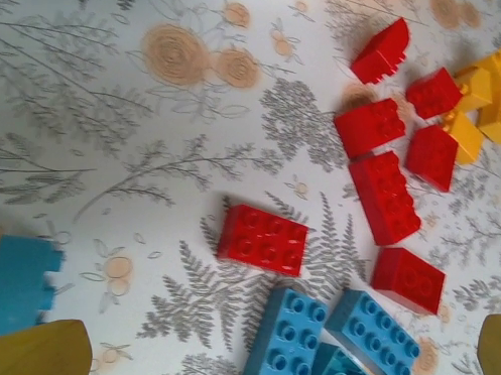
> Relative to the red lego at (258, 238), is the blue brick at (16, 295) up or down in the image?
Down
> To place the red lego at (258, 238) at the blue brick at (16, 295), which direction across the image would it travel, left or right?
Left
